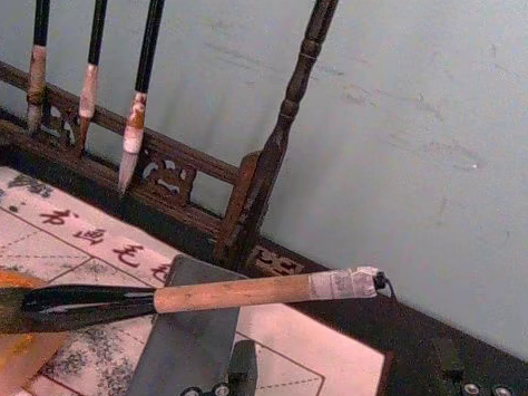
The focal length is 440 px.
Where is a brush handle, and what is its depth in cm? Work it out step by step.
Position in the image: (338, 283)
Endpoints: (154, 298), (374, 281)
Size in the image = √((374 − 154)² + (298 − 281)²) = 221 px
True size ≈ 11.1 cm
Depth = focal length × true size / size in the image = 440 × 11.1 / 221 = 22.1 cm
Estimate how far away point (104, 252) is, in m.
0.350
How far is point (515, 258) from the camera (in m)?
0.403
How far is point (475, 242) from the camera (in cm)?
40.8
